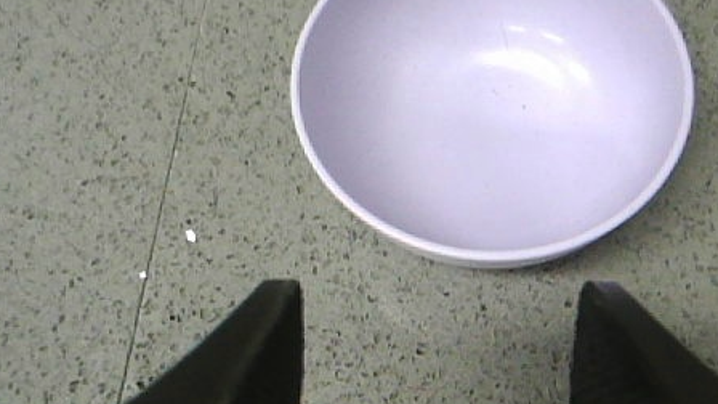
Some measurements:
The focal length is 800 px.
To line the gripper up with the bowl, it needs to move 2.3 cm to the right.
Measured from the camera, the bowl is 31.7 cm away.
